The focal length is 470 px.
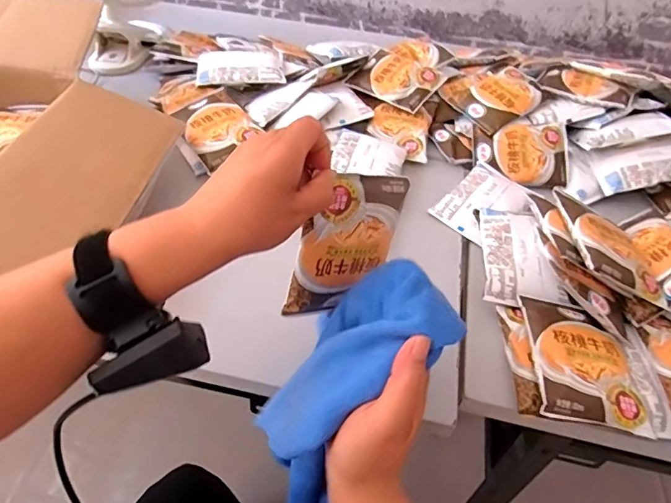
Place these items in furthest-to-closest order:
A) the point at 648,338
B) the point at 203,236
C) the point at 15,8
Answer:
1. the point at 15,8
2. the point at 648,338
3. the point at 203,236

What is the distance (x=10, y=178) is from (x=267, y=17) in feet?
3.073

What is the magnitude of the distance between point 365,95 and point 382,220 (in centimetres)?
39.4

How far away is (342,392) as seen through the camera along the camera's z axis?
12.50 inches

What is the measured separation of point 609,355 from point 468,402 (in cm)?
13.7

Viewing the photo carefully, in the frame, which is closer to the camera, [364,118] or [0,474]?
[364,118]

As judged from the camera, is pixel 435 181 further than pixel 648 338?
Yes

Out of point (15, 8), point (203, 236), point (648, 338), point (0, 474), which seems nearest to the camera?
point (203, 236)

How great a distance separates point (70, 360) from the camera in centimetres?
28.8

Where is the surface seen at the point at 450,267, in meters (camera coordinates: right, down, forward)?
(0.133, 0.018, 0.550)

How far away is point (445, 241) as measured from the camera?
0.581m

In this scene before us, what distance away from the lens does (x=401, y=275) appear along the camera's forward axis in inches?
12.78

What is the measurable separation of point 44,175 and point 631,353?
1.941 ft

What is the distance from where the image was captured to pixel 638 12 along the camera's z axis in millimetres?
1059

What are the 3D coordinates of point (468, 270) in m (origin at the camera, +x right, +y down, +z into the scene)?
(0.158, 0.022, 0.561)

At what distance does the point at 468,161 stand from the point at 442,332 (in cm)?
43.0

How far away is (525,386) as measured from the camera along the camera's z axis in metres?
0.434

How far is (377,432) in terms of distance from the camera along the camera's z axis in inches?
11.36

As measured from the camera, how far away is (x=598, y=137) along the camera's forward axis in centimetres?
66.1

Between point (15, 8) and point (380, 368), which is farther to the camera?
point (15, 8)

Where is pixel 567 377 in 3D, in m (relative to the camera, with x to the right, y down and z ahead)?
(0.201, 0.109, 0.411)

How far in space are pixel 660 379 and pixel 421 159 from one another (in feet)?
1.292

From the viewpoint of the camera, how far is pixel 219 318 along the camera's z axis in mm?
555
